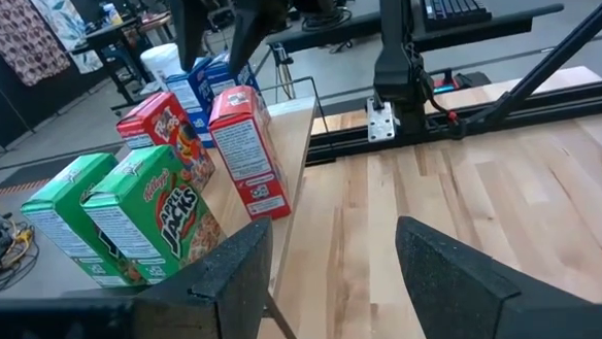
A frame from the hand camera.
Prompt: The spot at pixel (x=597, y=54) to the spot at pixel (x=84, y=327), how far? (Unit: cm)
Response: about 316.3 centimetres

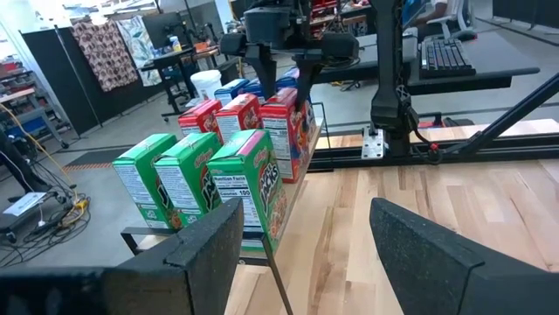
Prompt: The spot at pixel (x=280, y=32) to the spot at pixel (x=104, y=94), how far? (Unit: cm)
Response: about 579.6 centimetres

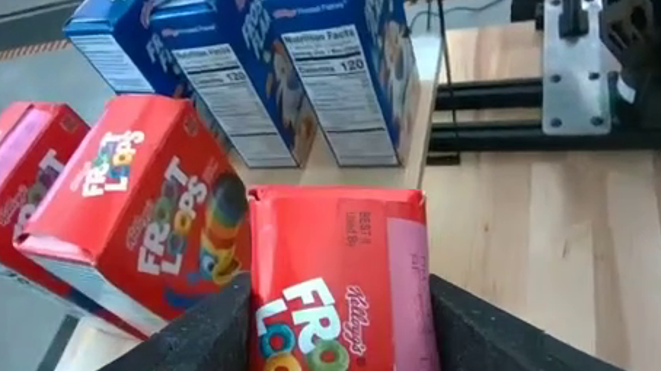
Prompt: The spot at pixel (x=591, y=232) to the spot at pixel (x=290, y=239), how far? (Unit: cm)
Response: about 35.5 centimetres

